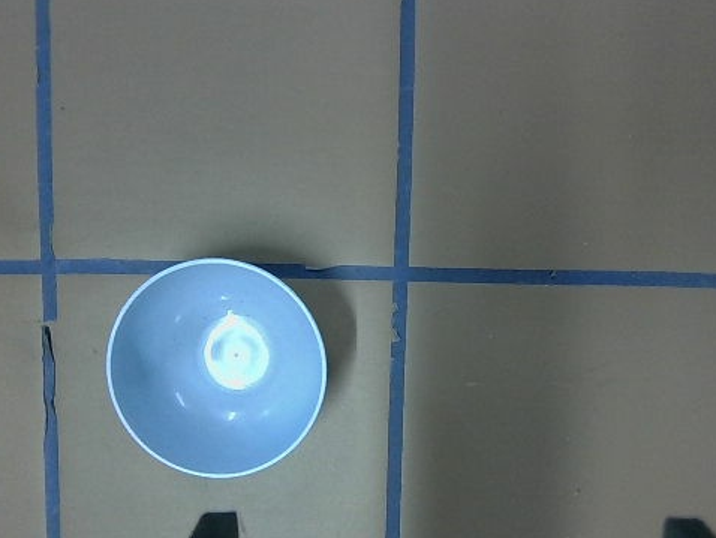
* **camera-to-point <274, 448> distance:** 44 cm
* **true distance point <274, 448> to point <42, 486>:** 19 cm
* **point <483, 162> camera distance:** 46 cm
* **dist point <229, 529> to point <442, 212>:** 35 cm
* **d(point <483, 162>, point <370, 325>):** 13 cm
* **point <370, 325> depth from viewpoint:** 47 cm
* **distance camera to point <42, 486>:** 49 cm
